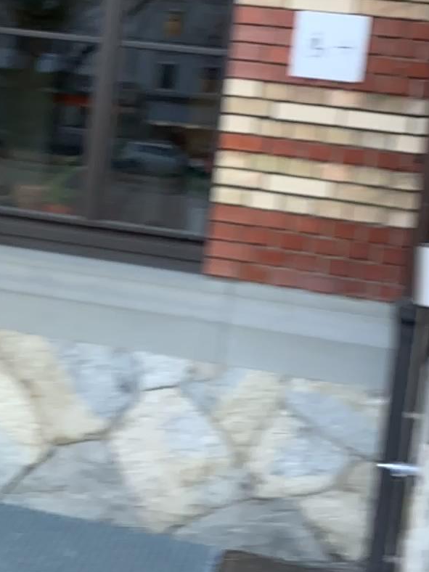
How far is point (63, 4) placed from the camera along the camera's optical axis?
15.7ft

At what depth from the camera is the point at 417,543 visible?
152 inches

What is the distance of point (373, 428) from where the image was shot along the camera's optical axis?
448cm

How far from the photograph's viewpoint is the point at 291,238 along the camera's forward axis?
4.53m

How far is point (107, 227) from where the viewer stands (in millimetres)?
4892

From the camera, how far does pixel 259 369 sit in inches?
177

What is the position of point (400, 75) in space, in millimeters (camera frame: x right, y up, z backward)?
(689, 780, -4310)

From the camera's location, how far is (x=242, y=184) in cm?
452

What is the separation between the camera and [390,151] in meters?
4.40

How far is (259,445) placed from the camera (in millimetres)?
4539
